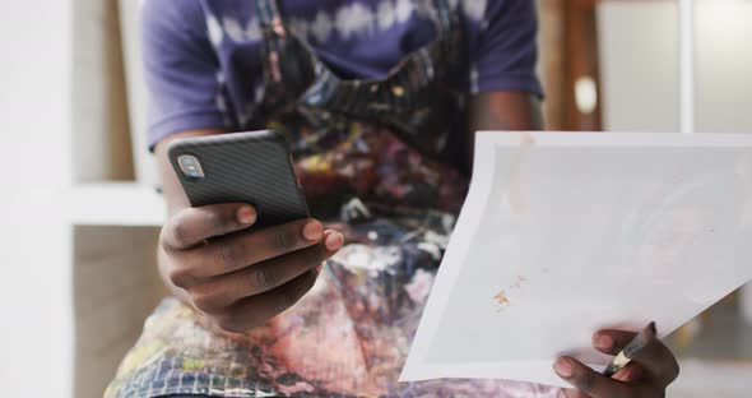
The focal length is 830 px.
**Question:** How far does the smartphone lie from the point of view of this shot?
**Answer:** About 53.1 cm

